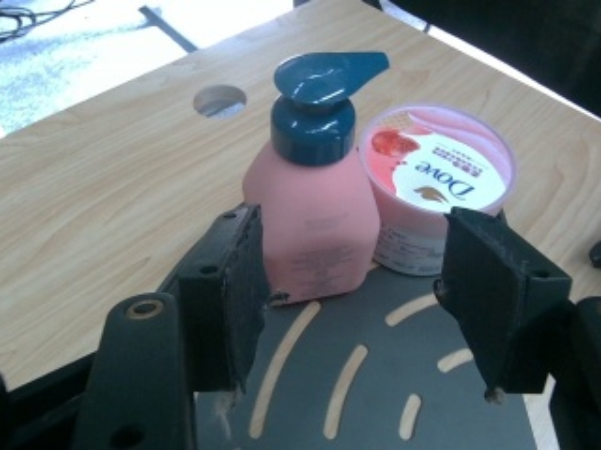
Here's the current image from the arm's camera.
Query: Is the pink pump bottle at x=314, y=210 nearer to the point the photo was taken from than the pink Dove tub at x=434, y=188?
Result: yes
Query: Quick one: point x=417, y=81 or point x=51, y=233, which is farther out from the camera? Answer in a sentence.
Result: Comparing point x=51, y=233 with point x=417, y=81, the object at greater depth is point x=417, y=81.
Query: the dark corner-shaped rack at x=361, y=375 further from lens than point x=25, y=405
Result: yes
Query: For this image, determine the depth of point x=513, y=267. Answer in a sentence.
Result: By my estimate, point x=513, y=267 is 3.0in from the camera.
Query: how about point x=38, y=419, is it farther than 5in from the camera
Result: no
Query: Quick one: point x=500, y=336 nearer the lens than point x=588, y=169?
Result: yes
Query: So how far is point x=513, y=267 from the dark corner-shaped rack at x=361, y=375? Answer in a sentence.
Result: Point x=513, y=267 and the dark corner-shaped rack at x=361, y=375 are 7.0in apart.
